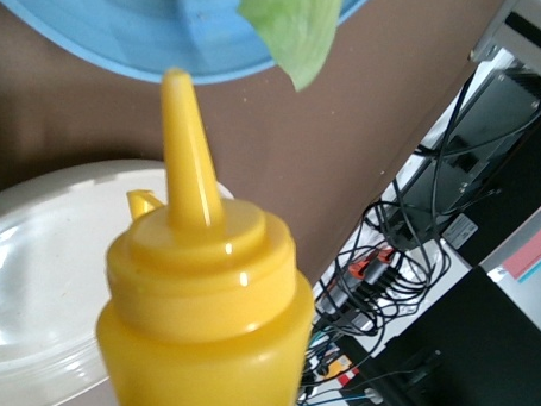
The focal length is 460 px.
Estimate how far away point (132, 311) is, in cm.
7.9
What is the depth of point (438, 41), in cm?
34.6
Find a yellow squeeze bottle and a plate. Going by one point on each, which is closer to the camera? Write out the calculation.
Yellow squeeze bottle: pixel (203, 329), depth ≈ 7.7 cm
Plate: pixel (180, 22), depth ≈ 16.6 cm
Depths: 7.7 < 16.6
Answer: yellow squeeze bottle
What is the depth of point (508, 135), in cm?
51.3
